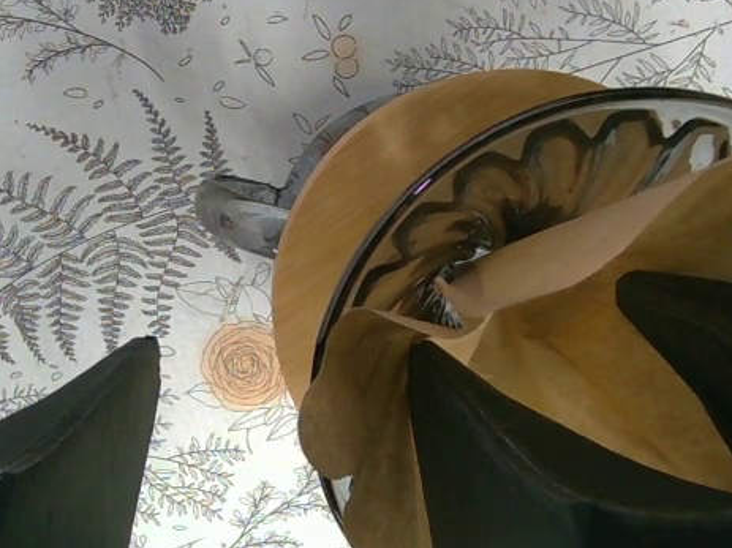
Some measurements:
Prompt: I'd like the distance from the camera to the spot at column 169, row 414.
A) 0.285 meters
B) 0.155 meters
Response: A

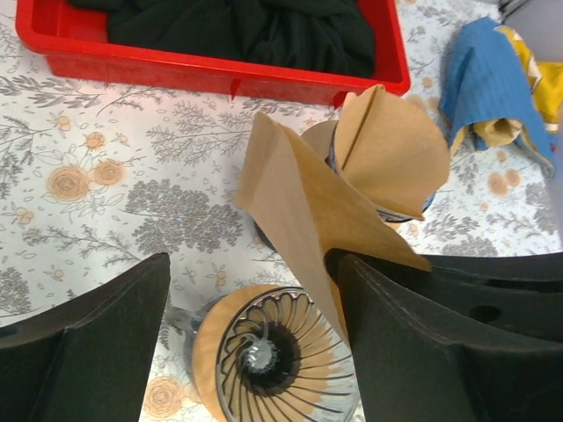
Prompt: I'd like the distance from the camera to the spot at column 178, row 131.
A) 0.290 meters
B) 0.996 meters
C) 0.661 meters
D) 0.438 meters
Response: D

